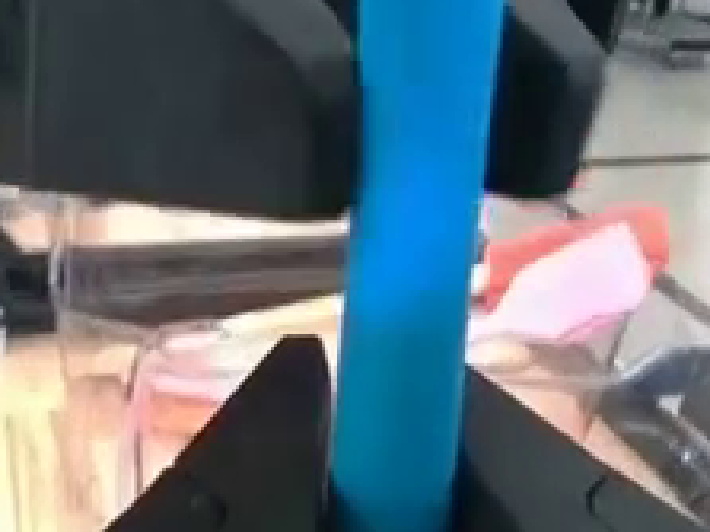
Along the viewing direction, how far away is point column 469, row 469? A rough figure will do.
3 inches
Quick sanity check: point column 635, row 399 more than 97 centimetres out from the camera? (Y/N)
N
